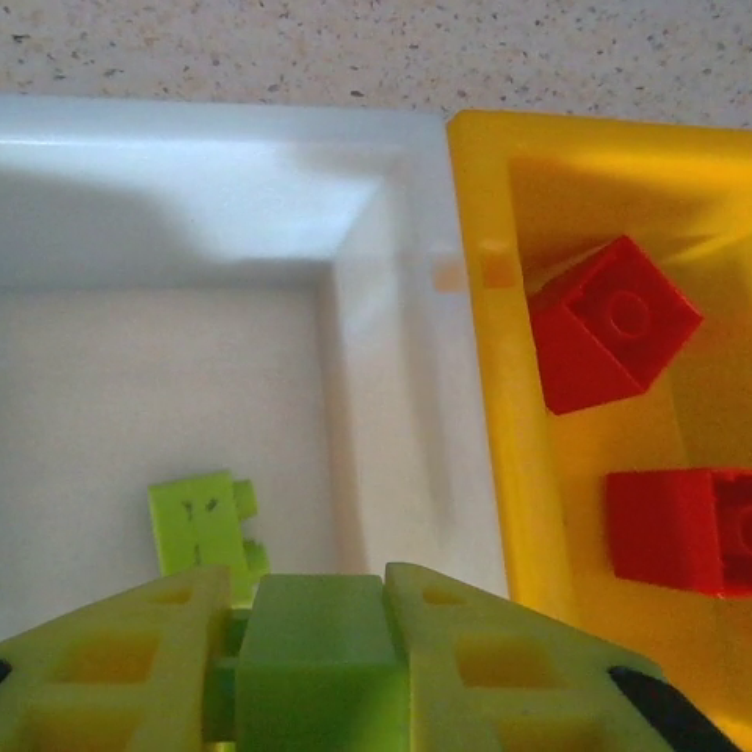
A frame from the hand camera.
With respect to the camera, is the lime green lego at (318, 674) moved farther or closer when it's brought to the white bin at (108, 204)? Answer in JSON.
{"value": "farther"}

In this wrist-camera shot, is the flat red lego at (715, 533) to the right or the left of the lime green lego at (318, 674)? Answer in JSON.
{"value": "right"}

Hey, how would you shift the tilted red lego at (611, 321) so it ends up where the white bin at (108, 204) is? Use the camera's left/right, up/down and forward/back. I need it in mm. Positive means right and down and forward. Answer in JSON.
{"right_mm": -123, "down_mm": -22, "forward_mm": -31}

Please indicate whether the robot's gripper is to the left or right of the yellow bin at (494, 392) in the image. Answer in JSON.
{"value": "left"}

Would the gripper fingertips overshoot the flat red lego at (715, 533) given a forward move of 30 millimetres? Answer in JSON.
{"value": false}

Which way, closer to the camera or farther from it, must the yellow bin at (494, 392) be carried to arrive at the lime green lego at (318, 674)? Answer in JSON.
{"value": "closer"}

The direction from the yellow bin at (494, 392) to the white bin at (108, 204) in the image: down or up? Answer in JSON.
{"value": "up"}

